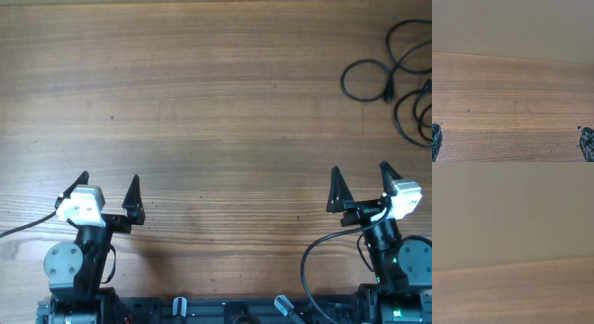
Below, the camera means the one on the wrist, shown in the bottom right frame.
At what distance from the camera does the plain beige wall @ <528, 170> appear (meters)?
0.595 m

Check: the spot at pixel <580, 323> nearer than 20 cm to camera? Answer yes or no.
No

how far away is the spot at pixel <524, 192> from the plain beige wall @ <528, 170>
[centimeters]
3.9 cm

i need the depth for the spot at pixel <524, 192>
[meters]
0.611 m

